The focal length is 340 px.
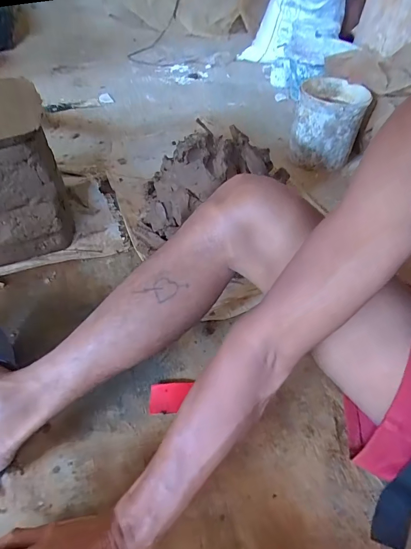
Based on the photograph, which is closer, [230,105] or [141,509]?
[141,509]

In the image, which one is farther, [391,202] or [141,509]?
[141,509]

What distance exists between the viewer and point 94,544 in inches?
13.11

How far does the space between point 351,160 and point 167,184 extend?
1.855 ft

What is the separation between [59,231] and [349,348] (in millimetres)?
558

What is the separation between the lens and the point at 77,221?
2.474ft

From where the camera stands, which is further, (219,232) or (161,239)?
(161,239)

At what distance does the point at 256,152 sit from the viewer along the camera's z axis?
0.679m

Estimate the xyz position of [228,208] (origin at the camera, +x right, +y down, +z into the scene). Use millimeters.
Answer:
(27, -78, 405)

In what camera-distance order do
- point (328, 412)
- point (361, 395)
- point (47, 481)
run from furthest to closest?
point (328, 412) → point (47, 481) → point (361, 395)

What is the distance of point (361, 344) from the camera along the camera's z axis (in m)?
0.397

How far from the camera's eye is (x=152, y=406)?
1.695 feet

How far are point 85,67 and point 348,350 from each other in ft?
4.576

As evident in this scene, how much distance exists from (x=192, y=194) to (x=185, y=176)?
34mm

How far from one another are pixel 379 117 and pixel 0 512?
1078 millimetres

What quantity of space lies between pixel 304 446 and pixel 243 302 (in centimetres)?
25.4

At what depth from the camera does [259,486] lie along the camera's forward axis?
18.02 inches

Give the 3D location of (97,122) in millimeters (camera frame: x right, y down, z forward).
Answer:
(-362, -509, 1158)

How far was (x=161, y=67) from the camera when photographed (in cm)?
145.1

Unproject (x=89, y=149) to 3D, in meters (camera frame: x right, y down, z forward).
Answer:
(-0.334, -0.358, 0.989)

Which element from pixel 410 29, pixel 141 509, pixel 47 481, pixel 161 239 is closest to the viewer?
pixel 141 509

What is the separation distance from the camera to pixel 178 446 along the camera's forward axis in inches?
13.84

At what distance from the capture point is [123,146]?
0.956m
